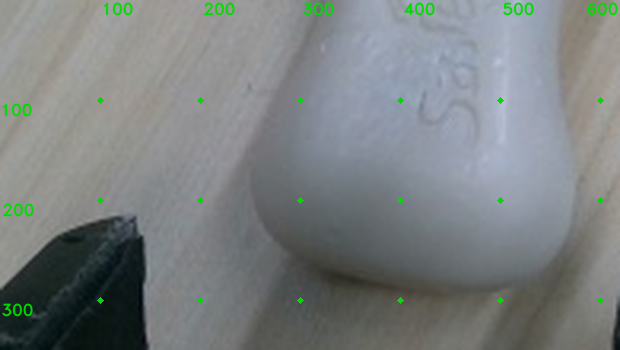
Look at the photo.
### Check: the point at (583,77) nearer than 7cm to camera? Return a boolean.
False

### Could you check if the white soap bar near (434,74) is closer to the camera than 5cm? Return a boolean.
False

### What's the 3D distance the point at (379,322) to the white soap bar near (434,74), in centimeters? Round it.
About 5cm

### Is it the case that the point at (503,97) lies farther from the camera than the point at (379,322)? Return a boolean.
False

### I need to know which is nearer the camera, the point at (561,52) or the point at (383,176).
The point at (383,176)

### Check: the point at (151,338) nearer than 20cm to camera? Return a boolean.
True

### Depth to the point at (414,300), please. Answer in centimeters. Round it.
About 13cm

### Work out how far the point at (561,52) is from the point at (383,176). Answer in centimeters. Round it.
About 6cm

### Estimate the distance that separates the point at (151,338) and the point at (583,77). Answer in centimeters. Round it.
About 10cm

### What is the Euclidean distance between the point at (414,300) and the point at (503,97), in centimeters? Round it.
About 4cm

